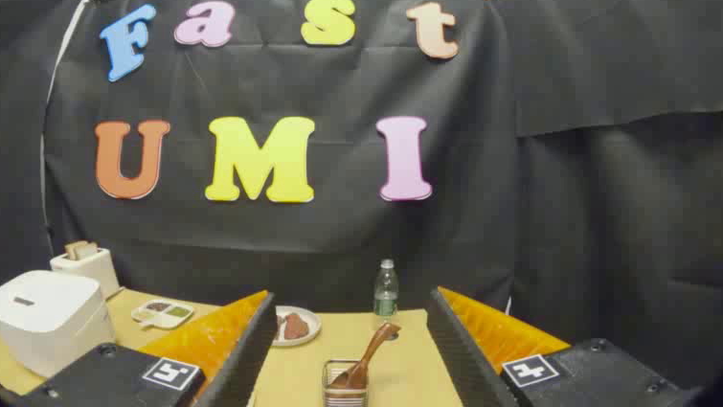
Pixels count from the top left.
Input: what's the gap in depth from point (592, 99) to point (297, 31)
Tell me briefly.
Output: Just about 0.269 m.
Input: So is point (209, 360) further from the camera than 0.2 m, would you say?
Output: no
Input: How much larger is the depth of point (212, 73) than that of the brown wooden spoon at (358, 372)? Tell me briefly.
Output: Roughly 0.468 m farther from the camera.
